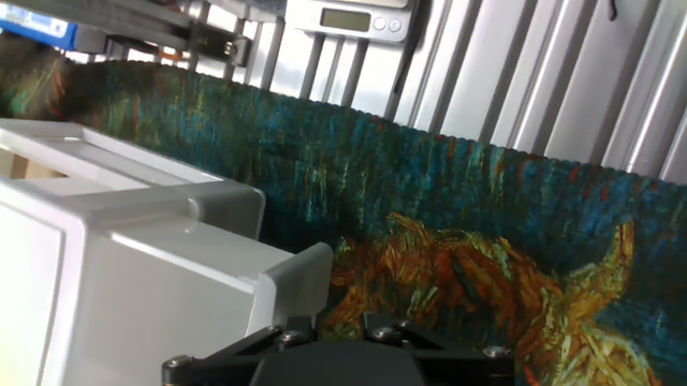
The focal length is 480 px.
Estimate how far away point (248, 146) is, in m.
0.446
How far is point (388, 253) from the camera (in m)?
0.405
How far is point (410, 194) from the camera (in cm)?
40.0
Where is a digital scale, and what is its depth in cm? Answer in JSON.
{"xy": [368, 19], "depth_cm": 38.7}
